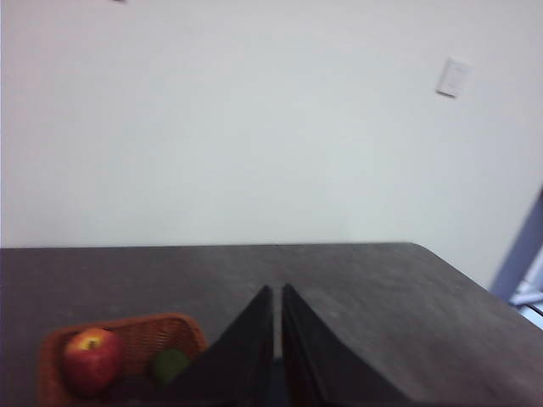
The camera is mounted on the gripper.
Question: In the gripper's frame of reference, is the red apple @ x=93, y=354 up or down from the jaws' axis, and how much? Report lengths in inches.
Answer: It's 9.8 inches down.

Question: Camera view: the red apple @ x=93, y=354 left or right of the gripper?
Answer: Left, judging by the image.

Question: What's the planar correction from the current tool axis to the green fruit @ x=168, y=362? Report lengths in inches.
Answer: Move 5.5 inches left and 11.3 inches down.

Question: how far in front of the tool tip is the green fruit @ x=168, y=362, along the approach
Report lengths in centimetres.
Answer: Approximately 28.1 centimetres.

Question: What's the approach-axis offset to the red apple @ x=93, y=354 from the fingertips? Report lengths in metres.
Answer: Approx. 0.254 metres.

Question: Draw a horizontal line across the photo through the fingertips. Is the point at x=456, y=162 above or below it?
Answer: In the photo, the point at x=456, y=162 is above the fingertips.

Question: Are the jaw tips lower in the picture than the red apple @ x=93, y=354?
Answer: No.

